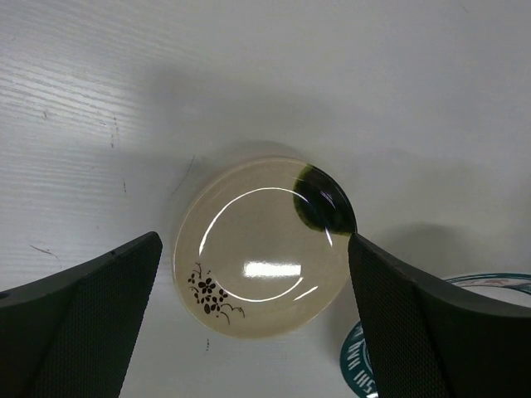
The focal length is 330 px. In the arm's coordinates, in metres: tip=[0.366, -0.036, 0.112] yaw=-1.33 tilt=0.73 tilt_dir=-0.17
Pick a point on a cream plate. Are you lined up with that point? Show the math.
Cream plate: pixel (260, 265)
Where the gripper would land if it went straight down: (213, 195)
Gap right in the image ≈ 0.036 m
Gap up in the image ≈ -0.060 m
Image right, in the arm's axes = (cos(yaw), sin(yaw)) = (cos(-1.33), sin(-1.33)) = (0.238, -0.971)
Image up, in the arm's axes = (-sin(yaw), cos(yaw)) = (0.971, 0.238)
Move = gap right × image right + gap up × image up = 0.036 × (0.238, -0.971) + (-0.060) × (0.971, 0.238) = (-0.050, -0.049) m
New position = tip + move = (0.366, -0.036) + (-0.050, -0.049) = (0.316, -0.085) m
Distance to move = √((-0.050)² + (-0.049)²) = 0.070 m
Lined up (within 0.02 m)? 0.070 ≥ 0.02, so no
